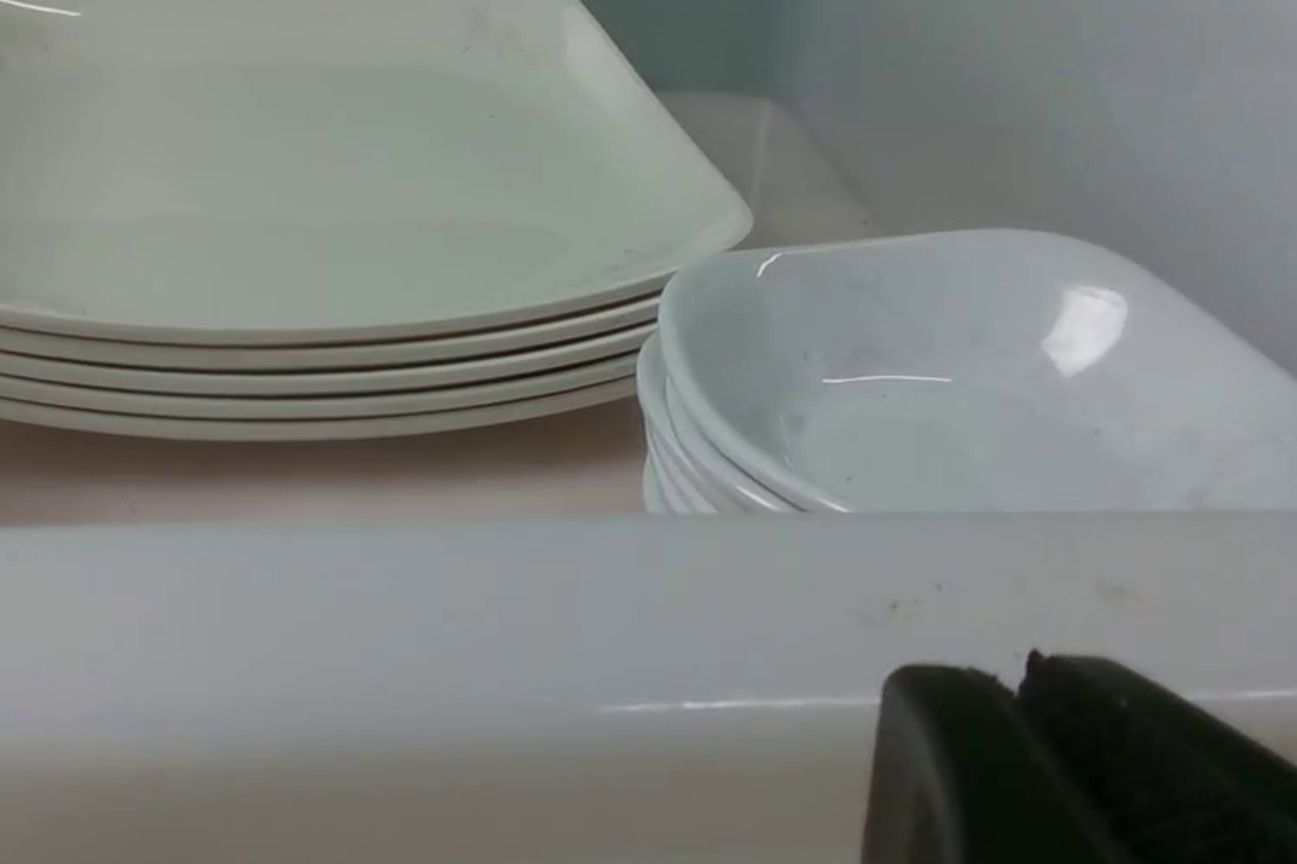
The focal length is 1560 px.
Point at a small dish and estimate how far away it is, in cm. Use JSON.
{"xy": [974, 371], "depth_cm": 34.2}
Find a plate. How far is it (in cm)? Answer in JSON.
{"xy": [357, 158], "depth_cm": 46.5}
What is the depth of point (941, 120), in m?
0.465
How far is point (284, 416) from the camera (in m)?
0.341
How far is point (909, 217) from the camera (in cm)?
48.2
